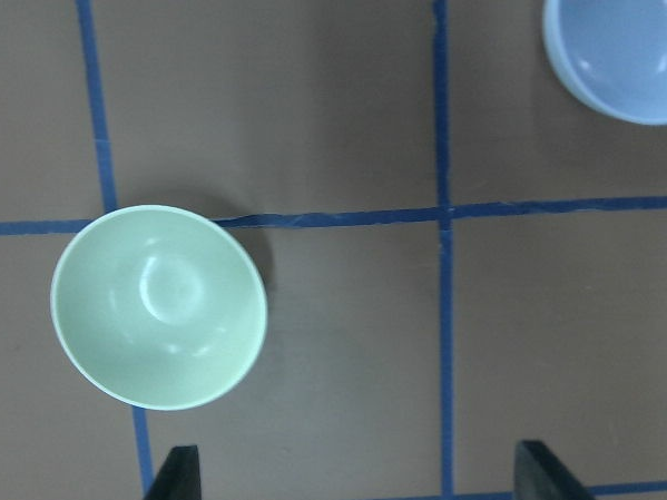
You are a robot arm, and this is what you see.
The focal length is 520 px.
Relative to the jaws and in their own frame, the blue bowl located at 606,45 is 18.7 cm to the right, 18.9 cm up and 21.8 cm forward.
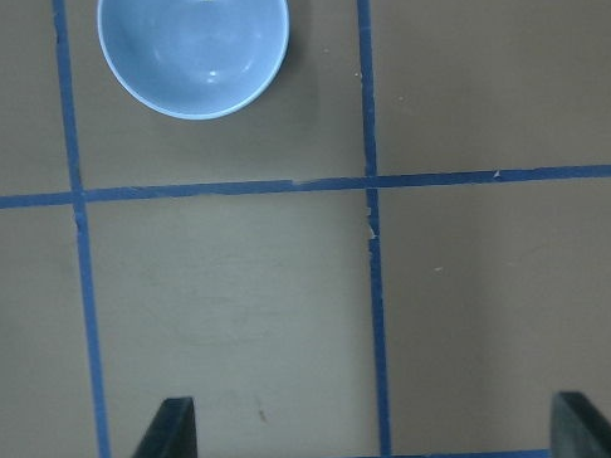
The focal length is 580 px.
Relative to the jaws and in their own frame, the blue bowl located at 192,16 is 11.7 cm to the left, 16.4 cm up and 31.3 cm forward.
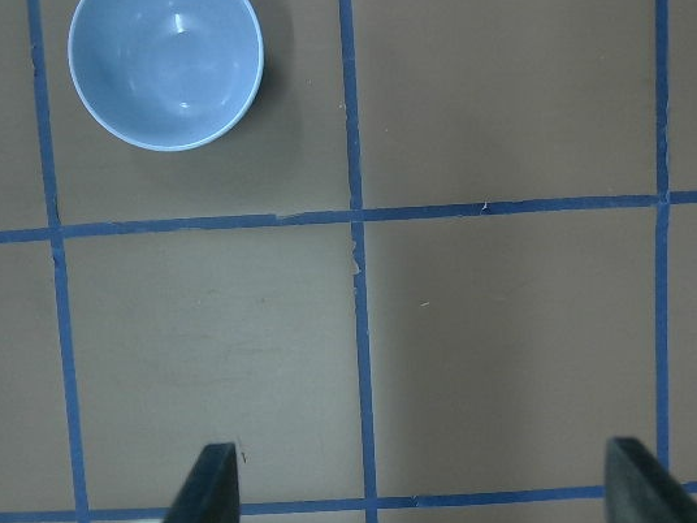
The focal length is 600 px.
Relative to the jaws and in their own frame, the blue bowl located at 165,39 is 17.0 cm to the left, 17.3 cm up and 31.6 cm forward.
